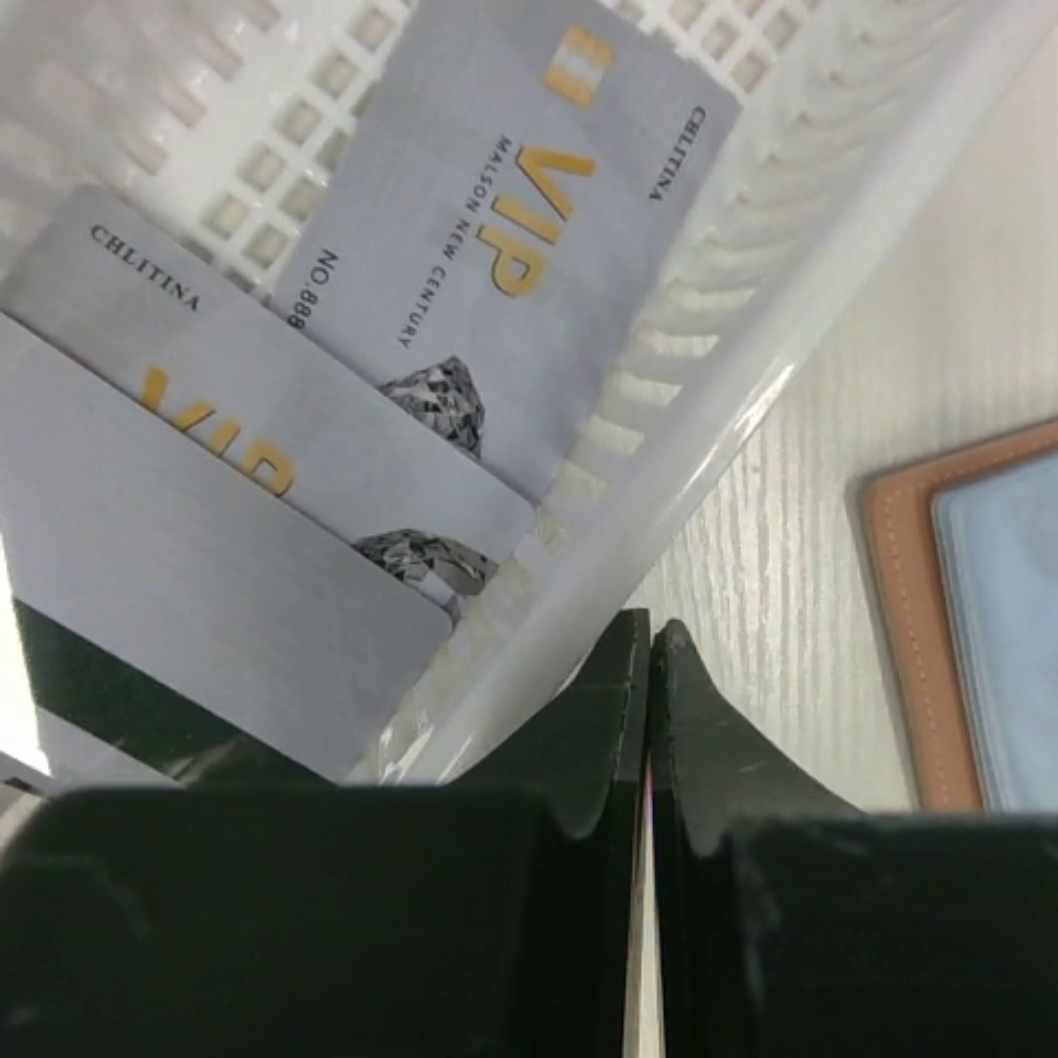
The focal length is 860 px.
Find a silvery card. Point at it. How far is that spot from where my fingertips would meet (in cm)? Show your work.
Where the fingertips would meet: pixel (647, 641), depth ≈ 14.9 cm
Silvery card: pixel (490, 232), depth ≈ 14.4 cm
Ahead = object depth - fingertip depth = 14.4 - 14.9 = -0.5 cm
Right of the fingertips ≈ -2.6 cm
Down from the fingertips ≈ -6.9 cm
Total distance = √(ahead² + right² + down²) = √((-0.5)² + (-2.6)² + (-6.9)²) = 7.4 cm
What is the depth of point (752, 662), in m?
0.169
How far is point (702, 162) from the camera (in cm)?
15.2
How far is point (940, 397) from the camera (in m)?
0.171
